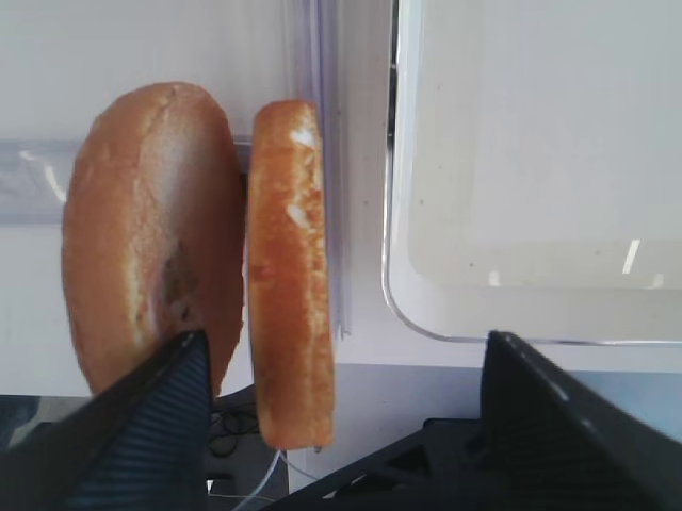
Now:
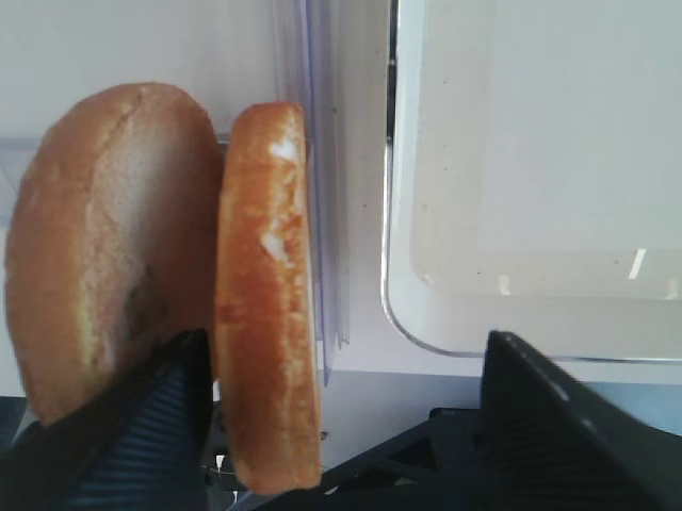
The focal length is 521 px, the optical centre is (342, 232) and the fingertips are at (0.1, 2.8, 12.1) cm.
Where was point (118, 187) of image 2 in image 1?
[158, 169]
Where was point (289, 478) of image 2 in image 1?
[307, 431]
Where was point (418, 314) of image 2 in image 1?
[416, 303]
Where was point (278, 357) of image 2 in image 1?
[303, 309]
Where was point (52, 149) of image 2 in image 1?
[102, 134]
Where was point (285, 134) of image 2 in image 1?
[302, 124]
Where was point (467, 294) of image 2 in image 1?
[461, 286]
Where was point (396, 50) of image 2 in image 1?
[397, 55]
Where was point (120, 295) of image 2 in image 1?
[160, 262]
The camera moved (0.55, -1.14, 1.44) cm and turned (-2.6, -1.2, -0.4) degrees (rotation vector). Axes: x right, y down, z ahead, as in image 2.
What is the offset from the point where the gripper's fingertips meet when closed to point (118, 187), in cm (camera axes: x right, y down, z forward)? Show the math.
Match in image 1: (158, 169)
Lens distortion: small
With the camera's turn undone = (158, 169) rotated by (2.6, 1.2, 0.4) degrees = (170, 144)
Parallax in x = 170 - 118 = 52 px
Pixels from centre = 170 - 342 = -172 px
Depth = (focal length * move right - pixels from centre * move ahead) / parallax = (521 * 0.55 - (-172) * 1.44) / 52 = (286.55 - (-247.68)) / 52 = 534.23 / 52 = 10.3 cm
Right of the camera = (x - centre x) * depth / focal length = (118 - 342) * 10.3 / 521 = -4.4 cm
Down from the camera = (y - centre y) * depth / focal length = (187 - 232) * 10.3 / 521 = -0.9 cm
From the fingertips = (right, down, depth) - fingertips = (-4.4, -0.9, 10.3) - (0.1, 2.8, 12.1) = (-4.5, -3.7, -1.8) cm
Between the fingers? no
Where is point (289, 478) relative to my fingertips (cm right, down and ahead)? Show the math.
Match in image 1: (307, 431)
Lens distortion: small
With the camera's turn undone = (307, 431) rotated by (2.6, 1.2, 0.4) degrees = (317, 404)
Parallax in y = 404 - 478 = -74 px
Pixels from centre = 404 - 232 = 172 px
Depth = (focal length * move down - pixels from centre * move ahead) / parallax = (521 * (-1.14) - 172 * 1.44) / (-74) = (-593.94 - 247.68) / (-74) = -841.62 / (-74) = 11.4 cm
Right of the camera = (x - centre x) * depth / focal length = (289 - 342) * 11.4 / 521 = -1.2 cm
Down from the camera = (y - centre y) * depth / focal length = (478 - 232) * 11.4 / 521 = 5.4 cm
From the fingertips = (right, down, depth) - fingertips = (-1.2, 5.4, 11.4) - (0.1, 2.8, 12.1) = (-1.3, 2.6, -0.7) cm
Between the fingers? no
